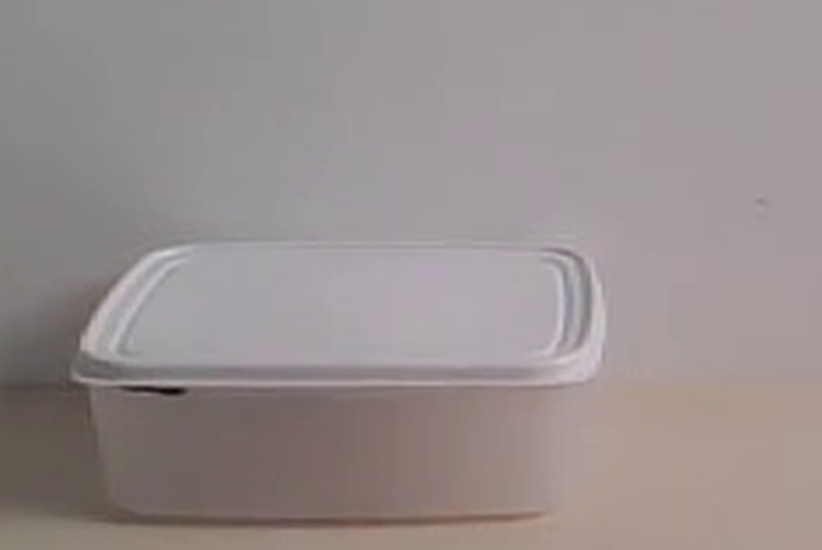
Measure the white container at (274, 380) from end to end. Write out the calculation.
Real size ≈ 17.2 cm
Edge pixels: (85, 381), (585, 381)
Size in the image = 585 − 85 = 500 px
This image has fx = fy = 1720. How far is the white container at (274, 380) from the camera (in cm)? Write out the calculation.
Depth = focal length × real size ÷ size in the image = 1720 × 17.2 ÷ 500 = 59.2 cm
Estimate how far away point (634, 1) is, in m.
0.673
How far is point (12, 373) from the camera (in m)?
0.737
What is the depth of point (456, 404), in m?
0.596
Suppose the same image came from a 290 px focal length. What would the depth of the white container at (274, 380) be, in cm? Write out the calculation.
Depth = focal length × real size ÷ size in the image = 290 × 17.2 ÷ 500 = 10.0 cm
